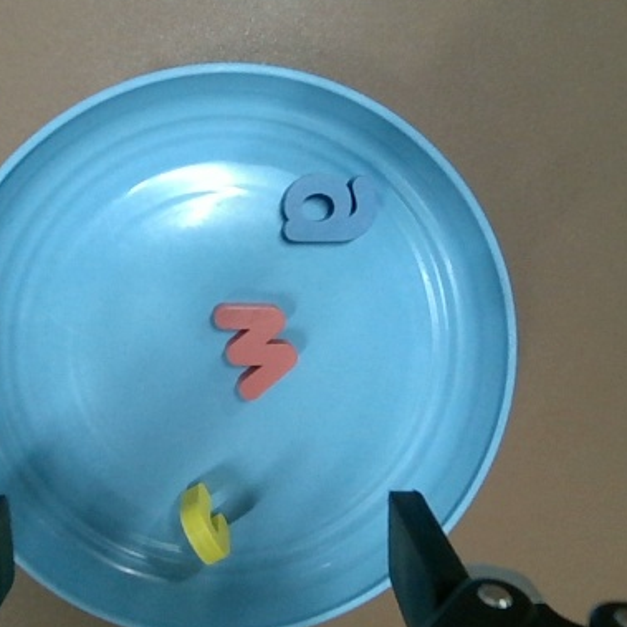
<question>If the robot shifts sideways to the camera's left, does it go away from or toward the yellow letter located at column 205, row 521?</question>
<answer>Toward.</answer>
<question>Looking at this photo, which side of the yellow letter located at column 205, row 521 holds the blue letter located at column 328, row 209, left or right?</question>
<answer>Right.</answer>
